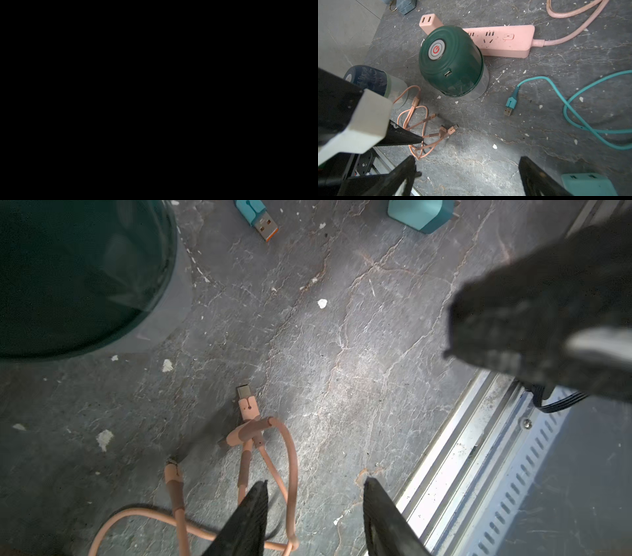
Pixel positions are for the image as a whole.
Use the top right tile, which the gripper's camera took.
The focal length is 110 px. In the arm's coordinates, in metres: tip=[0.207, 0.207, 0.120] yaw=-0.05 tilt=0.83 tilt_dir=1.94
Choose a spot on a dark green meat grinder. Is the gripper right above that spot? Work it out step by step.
Dark green meat grinder: at (452, 62)
Spot straight below the gripper: (495, 146)
Gap right in the picture ≈ -0.021 m
Gap up in the picture ≈ 0.092 m
Picture right, in the arm's axes = (cos(yaw), sin(yaw)) = (cos(-0.05), sin(-0.05)) = (0.999, -0.050)
Picture up, in the arm's axes = (-sin(yaw), cos(yaw)) = (0.050, 0.999)
Move = gap right · picture right + gap up · picture up = -0.021 · (0.999, -0.050) + 0.092 · (0.050, 0.999) = (-0.016, 0.093) m
Target = tip + move = (0.207, 0.207) + (-0.016, 0.093) = (0.191, 0.300) m
Length of the move = √((-0.016)² + 0.093²) = 0.094 m
Lined up (within 0.02 m)? 0.094 ≥ 0.02, so no
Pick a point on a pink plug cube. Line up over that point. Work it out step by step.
Pink plug cube: at (429, 21)
Spot straight below the gripper: (495, 146)
Gap right in the picture ≈ -0.107 m
Gap up in the picture ≈ 0.226 m
Picture right, in the arm's axes = (cos(yaw), sin(yaw)) = (cos(-0.05), sin(-0.05)) = (0.999, -0.050)
Picture up, in the arm's axes = (-sin(yaw), cos(yaw)) = (0.050, 0.999)
Move = gap right · picture right + gap up · picture up = -0.107 · (0.999, -0.050) + 0.226 · (0.050, 0.999) = (-0.096, 0.231) m
Target = tip + move = (0.207, 0.207) + (-0.096, 0.231) = (0.111, 0.438) m
Length of the move = √((-0.096)² + 0.231²) = 0.250 m
Lined up before the move (within 0.02 m)? 0.250 ≥ 0.02, so no
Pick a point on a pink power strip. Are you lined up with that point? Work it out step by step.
Pink power strip: at (501, 41)
Spot straight below the gripper: (495, 146)
Gap right in the picture ≈ 0.027 m
Gap up in the picture ≈ 0.168 m
Picture right, in the arm's axes = (cos(yaw), sin(yaw)) = (cos(-0.05), sin(-0.05)) = (0.999, -0.050)
Picture up, in the arm's axes = (-sin(yaw), cos(yaw)) = (0.050, 0.999)
Move = gap right · picture right + gap up · picture up = 0.027 · (0.999, -0.050) + 0.168 · (0.050, 0.999) = (0.035, 0.166) m
Target = tip + move = (0.207, 0.207) + (0.035, 0.166) = (0.242, 0.373) m
Length of the move = √(0.035² + 0.166²) = 0.170 m
Lined up (within 0.02 m)? 0.170 ≥ 0.02, so no
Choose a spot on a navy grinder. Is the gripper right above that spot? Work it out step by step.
Navy grinder: at (367, 79)
Spot straight below the gripper: (495, 146)
Gap right in the picture ≈ -0.237 m
Gap up in the picture ≈ 0.116 m
Picture right, in the arm's axes = (cos(yaw), sin(yaw)) = (cos(-0.05), sin(-0.05)) = (0.999, -0.050)
Picture up, in the arm's axes = (-sin(yaw), cos(yaw)) = (0.050, 0.999)
Move = gap right · picture right + gap up · picture up = -0.237 · (0.999, -0.050) + 0.116 · (0.050, 0.999) = (-0.231, 0.128) m
Target = tip + move = (0.207, 0.207) + (-0.231, 0.128) = (-0.024, 0.335) m
Length of the move = √((-0.231)² + 0.128²) = 0.264 m
Lined up (within 0.02 m)? 0.264 ≥ 0.02, so no
